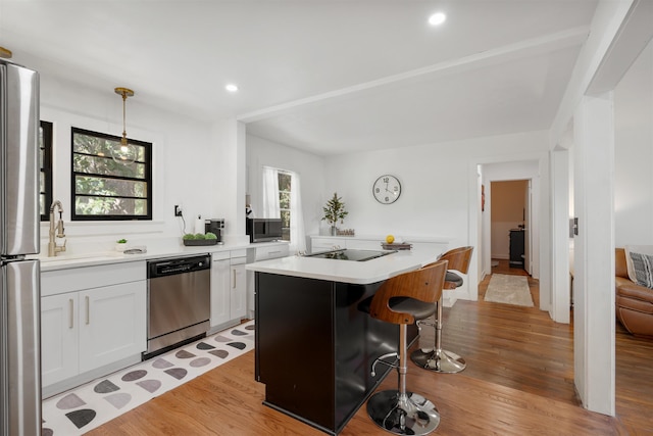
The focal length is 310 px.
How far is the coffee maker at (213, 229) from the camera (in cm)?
370.3
